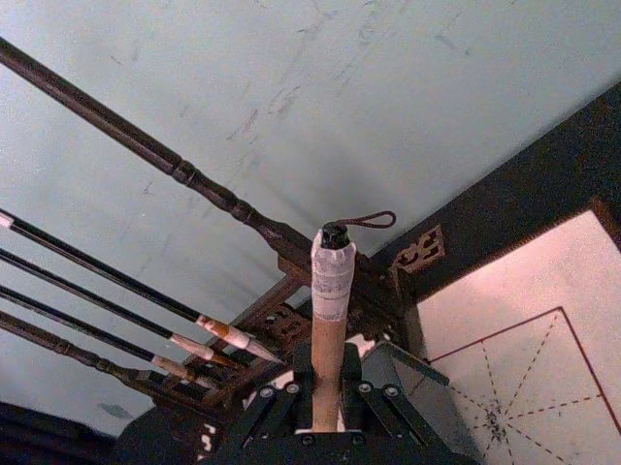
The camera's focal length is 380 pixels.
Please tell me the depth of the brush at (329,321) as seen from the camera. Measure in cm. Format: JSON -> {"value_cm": 14.0}
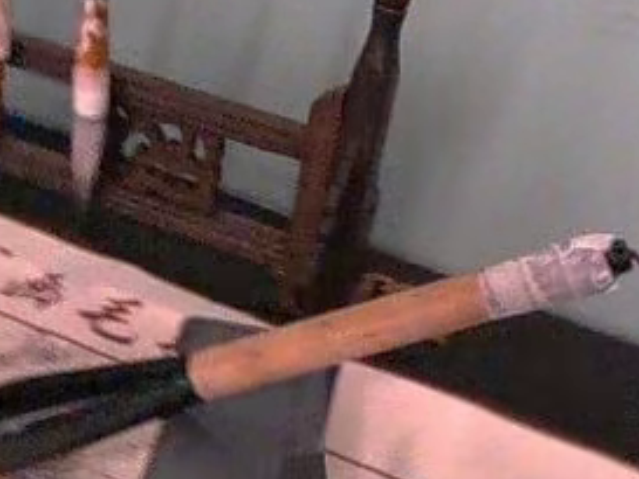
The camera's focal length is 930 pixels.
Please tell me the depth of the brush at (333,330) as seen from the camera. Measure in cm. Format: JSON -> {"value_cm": 23.4}
